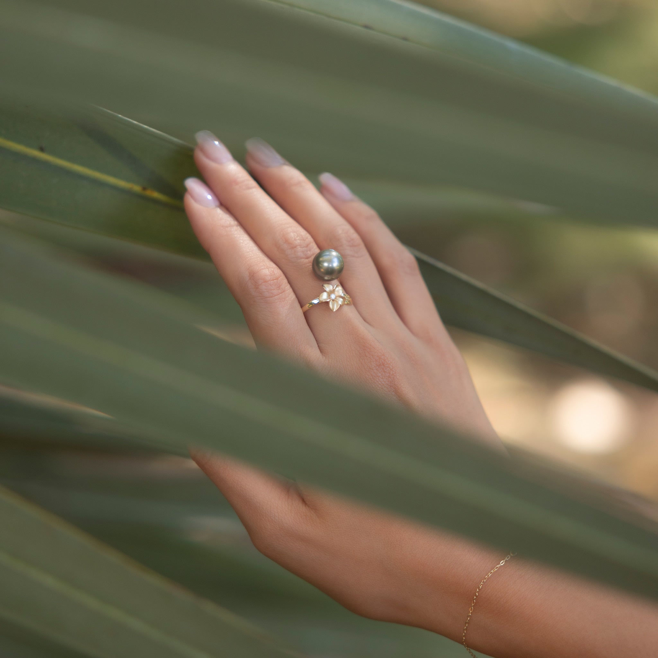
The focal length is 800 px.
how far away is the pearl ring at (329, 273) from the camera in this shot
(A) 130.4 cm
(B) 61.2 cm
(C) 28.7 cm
C
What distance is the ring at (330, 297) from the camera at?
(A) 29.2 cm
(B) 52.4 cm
A
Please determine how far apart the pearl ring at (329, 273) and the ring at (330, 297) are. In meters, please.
0.010 m
